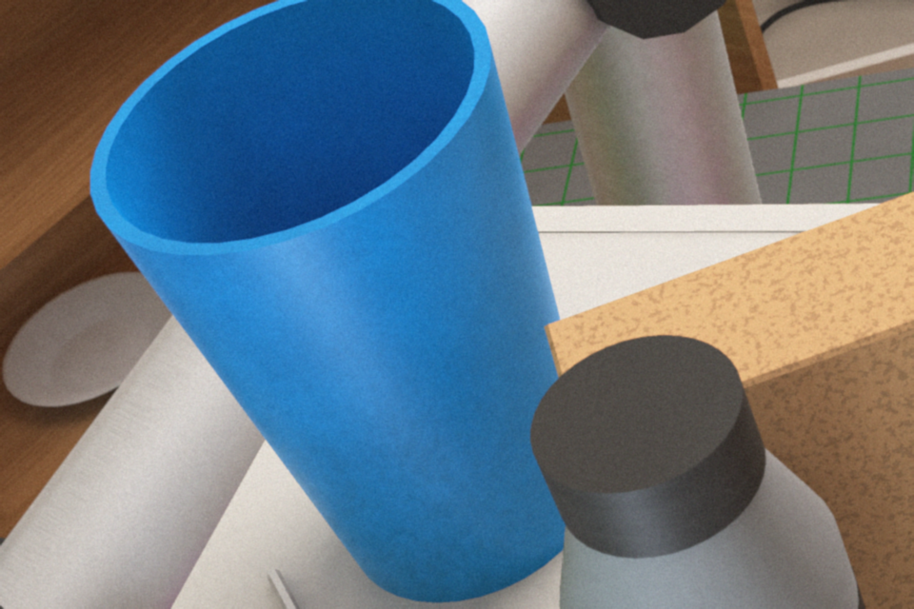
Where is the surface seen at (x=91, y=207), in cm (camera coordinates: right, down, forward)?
(-31.0, -8.2, 197.5)

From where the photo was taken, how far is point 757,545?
31.7cm

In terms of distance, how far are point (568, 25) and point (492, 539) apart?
329mm

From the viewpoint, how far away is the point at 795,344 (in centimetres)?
35.5

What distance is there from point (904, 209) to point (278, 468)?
17.9cm

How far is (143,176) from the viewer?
0.430 meters

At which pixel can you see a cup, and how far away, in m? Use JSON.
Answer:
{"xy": [367, 293], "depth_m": 0.393}

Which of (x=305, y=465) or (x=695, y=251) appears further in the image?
(x=695, y=251)

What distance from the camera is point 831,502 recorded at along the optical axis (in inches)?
14.56

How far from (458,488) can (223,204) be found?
0.236 ft

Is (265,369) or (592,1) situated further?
(592,1)

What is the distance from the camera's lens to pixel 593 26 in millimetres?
752

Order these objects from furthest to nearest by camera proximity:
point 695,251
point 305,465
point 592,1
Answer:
point 592,1
point 695,251
point 305,465

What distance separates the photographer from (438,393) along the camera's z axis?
0.414m

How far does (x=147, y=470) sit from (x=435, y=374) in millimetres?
288

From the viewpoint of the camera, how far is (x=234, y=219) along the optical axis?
451 mm

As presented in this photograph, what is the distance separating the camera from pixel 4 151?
179.7 cm

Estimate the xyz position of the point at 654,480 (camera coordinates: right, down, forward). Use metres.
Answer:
(0.026, 0.023, 0.306)
